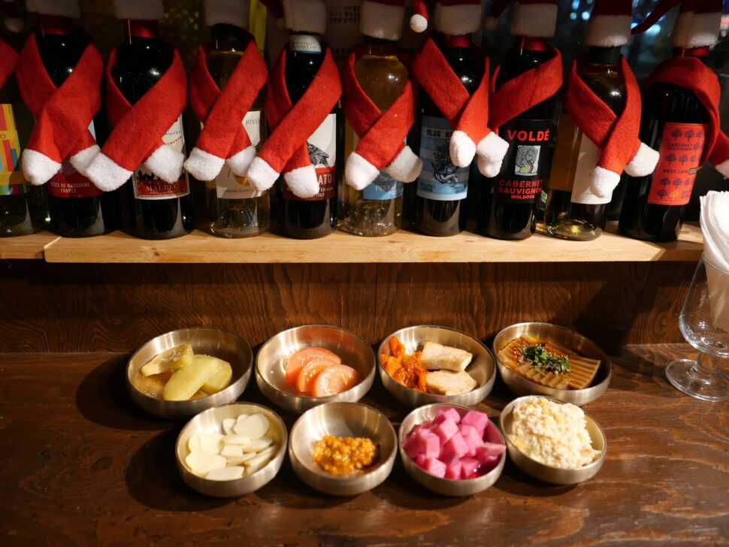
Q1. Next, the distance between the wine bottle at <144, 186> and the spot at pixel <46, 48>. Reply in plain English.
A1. Around 169 mm.

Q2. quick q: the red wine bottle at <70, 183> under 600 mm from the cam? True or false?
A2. False.

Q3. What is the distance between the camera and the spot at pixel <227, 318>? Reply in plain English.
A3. Depth: 923 mm.

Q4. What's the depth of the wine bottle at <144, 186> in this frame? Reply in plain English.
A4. The camera is 804 mm from the wine bottle at <144, 186>.

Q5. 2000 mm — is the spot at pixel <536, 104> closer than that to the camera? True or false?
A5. True.

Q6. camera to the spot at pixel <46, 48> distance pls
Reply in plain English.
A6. Looks like 767 mm.

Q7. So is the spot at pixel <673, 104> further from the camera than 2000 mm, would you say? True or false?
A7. False.

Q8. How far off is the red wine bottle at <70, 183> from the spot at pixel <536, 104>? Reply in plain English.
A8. 506 mm or so.

